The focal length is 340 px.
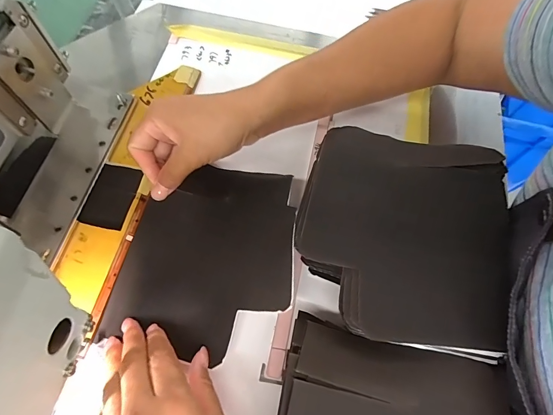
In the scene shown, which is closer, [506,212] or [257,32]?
[506,212]

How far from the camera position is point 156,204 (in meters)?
0.311

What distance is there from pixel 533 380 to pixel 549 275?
0.066 meters

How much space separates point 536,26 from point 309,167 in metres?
0.208

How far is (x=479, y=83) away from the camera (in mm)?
329

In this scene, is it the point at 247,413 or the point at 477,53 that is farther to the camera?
the point at 477,53

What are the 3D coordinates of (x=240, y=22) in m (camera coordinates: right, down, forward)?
(-0.045, -0.235, 0.431)

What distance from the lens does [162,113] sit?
28.3 cm

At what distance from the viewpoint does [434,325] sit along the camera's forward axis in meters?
0.227

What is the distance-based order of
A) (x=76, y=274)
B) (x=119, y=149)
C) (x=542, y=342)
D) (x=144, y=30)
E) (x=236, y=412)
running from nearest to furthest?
(x=542, y=342) < (x=236, y=412) < (x=76, y=274) < (x=119, y=149) < (x=144, y=30)

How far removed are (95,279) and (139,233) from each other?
2.02 inches

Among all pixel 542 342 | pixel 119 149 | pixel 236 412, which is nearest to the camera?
pixel 542 342

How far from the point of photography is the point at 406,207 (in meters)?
0.261

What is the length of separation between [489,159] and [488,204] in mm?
39

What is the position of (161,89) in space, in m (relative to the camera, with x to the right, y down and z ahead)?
(-0.125, -0.129, 0.372)

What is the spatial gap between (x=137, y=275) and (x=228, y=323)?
0.092m

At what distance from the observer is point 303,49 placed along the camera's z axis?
1.359 feet

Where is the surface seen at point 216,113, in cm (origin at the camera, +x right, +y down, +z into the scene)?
(-4.8, -7.7, 27.6)

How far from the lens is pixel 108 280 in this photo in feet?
0.953

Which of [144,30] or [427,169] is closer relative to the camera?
[427,169]

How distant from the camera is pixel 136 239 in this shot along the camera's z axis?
0.305 metres

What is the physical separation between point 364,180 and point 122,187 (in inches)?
8.90

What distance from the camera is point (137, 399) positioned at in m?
0.200
